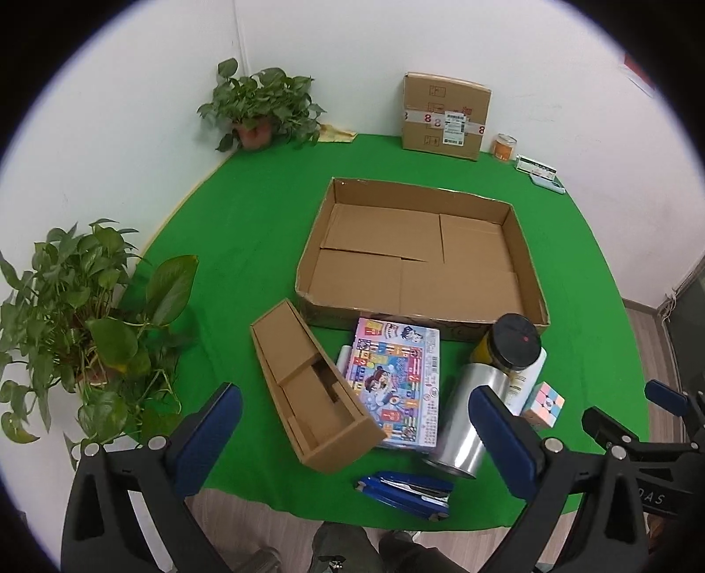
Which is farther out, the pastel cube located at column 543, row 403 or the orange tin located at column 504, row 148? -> It would be the orange tin.
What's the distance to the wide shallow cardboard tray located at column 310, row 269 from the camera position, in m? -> I'd estimate 0.494 meters.
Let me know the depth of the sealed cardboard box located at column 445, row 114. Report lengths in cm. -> 70.3 centimeters from the camera.
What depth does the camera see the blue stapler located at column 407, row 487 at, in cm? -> Close to 29.4 centimeters.
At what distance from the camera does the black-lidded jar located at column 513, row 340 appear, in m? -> I'd estimate 0.324 meters.
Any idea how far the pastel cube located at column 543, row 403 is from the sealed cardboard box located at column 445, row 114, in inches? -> ~34.1 inches
